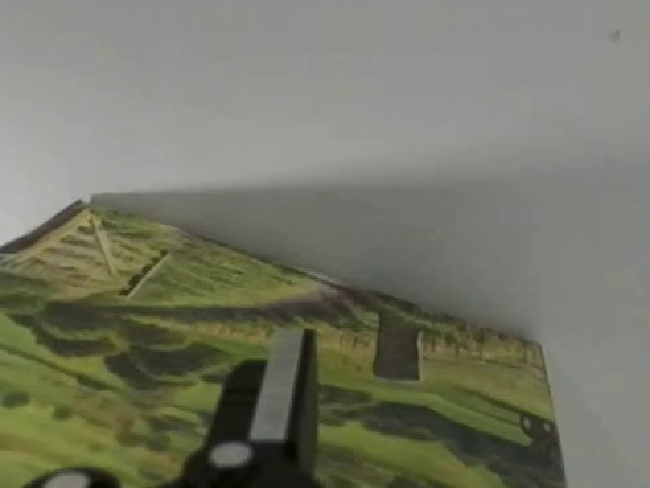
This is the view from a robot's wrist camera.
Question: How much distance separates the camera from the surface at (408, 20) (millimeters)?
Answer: 235 millimeters

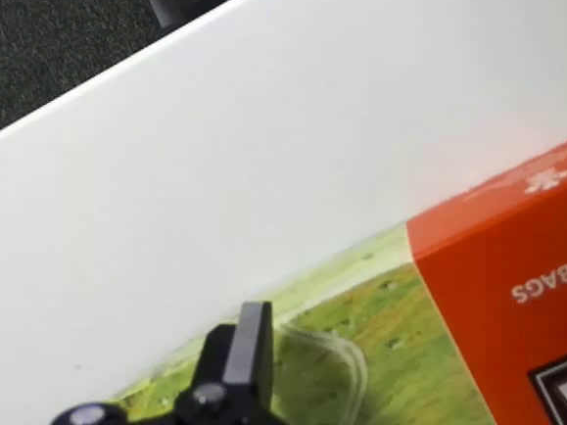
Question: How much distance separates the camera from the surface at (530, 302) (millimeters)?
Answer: 161 millimeters

